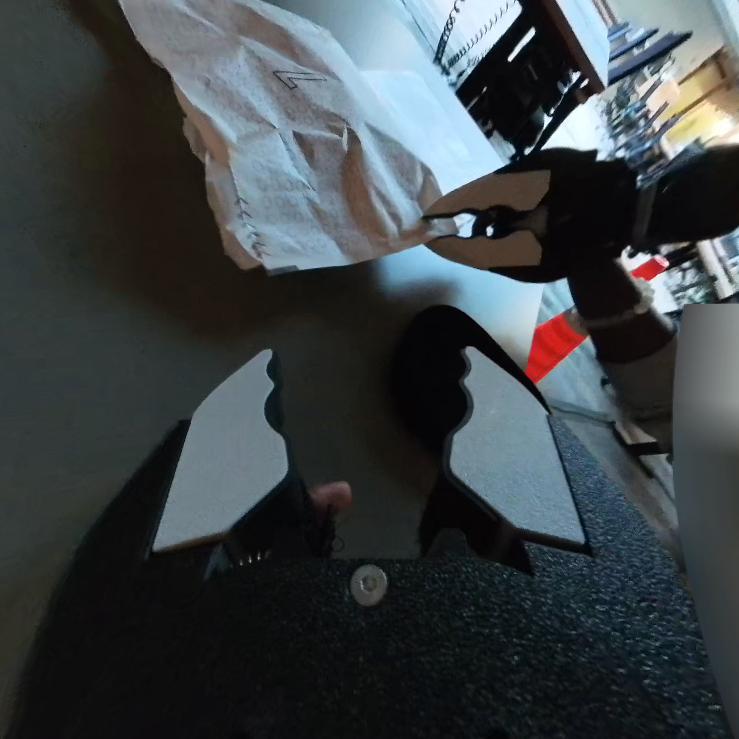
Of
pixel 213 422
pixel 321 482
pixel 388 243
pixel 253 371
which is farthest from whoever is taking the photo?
pixel 388 243

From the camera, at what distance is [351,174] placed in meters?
0.209

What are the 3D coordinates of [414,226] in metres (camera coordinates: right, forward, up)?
(0.034, 0.234, 0.108)

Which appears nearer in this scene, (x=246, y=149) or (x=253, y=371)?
(x=253, y=371)

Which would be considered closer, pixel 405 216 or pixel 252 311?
pixel 252 311

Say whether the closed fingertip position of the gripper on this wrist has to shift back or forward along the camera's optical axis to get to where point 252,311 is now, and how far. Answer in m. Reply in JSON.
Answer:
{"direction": "forward", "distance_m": 0.030}

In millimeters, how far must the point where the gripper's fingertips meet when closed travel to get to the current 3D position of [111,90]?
200

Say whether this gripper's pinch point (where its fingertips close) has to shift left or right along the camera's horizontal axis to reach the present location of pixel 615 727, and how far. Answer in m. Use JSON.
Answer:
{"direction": "right", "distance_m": 0.029}

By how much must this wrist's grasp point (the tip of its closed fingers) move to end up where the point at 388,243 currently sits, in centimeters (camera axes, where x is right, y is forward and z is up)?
(1.3, 7.6, 8.1)

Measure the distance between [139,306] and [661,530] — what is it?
3.018 meters

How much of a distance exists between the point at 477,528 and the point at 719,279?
14.753 feet

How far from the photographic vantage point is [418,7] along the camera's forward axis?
247.4 centimetres

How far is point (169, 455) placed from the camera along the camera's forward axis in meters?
0.078

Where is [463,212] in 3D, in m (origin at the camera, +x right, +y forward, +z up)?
(0.071, 0.233, 0.118)

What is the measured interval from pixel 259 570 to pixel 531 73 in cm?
217.6

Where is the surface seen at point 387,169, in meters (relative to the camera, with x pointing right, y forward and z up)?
(0.014, 0.229, 0.148)

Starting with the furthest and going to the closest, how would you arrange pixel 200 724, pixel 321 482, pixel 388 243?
pixel 388 243, pixel 321 482, pixel 200 724

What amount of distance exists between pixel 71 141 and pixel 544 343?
128.6 centimetres

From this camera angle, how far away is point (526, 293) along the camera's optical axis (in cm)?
39.7

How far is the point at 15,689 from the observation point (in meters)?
0.092

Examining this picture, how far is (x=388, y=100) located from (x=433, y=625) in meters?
0.450

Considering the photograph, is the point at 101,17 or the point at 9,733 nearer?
the point at 9,733

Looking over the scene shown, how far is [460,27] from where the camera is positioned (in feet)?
8.216

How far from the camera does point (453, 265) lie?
314mm

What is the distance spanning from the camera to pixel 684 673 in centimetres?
4.3

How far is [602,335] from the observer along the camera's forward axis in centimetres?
33.6

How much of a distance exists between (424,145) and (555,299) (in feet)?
7.600
